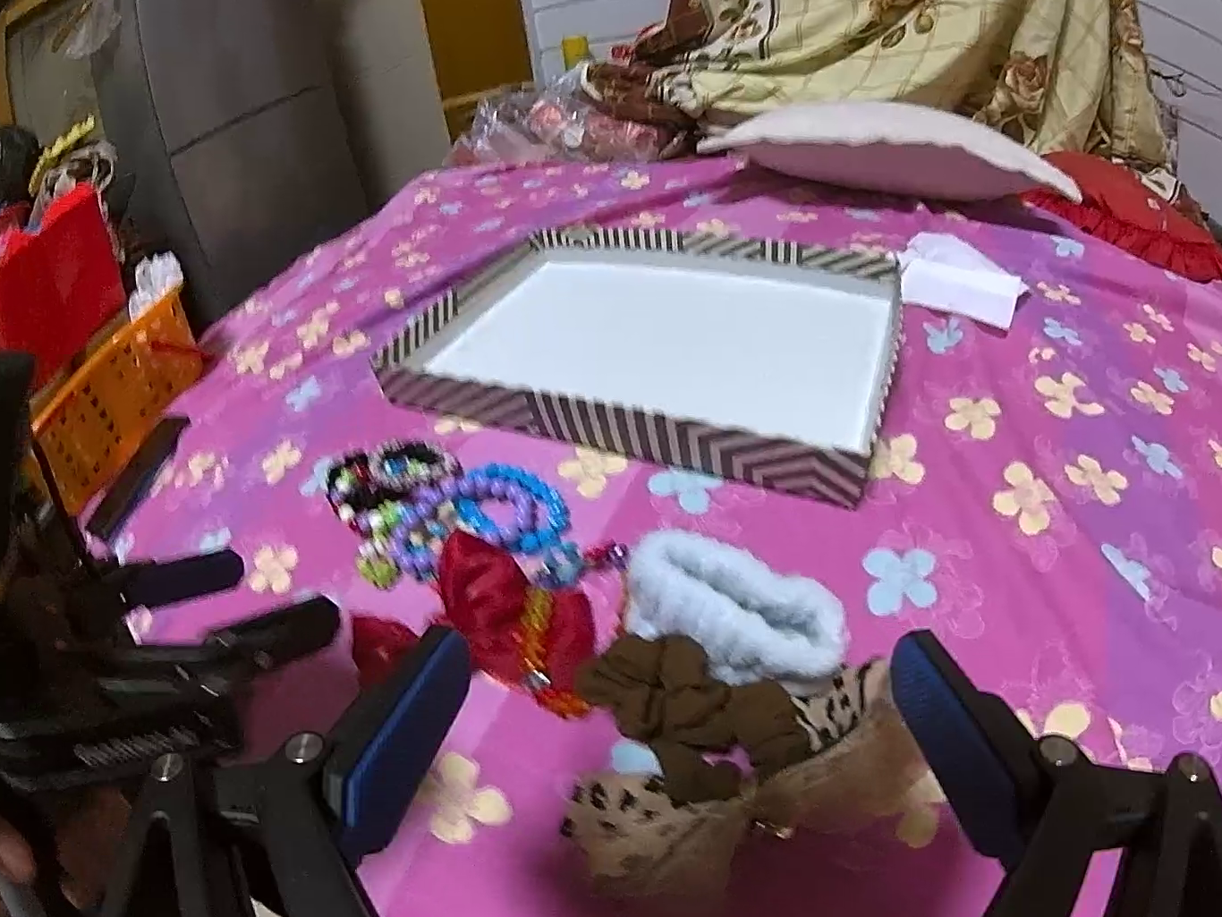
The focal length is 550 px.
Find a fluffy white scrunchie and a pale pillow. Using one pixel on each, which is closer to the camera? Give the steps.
Fluffy white scrunchie: pixel (762, 624), depth ≈ 17.1 cm
Pale pillow: pixel (896, 148), depth ≈ 47.0 cm
Compare the depths: 17.1 < 47.0
Answer: fluffy white scrunchie
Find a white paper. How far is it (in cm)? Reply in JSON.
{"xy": [946, 273], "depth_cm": 39.5}
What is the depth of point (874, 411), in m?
0.286
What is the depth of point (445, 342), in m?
0.400
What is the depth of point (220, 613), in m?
0.240
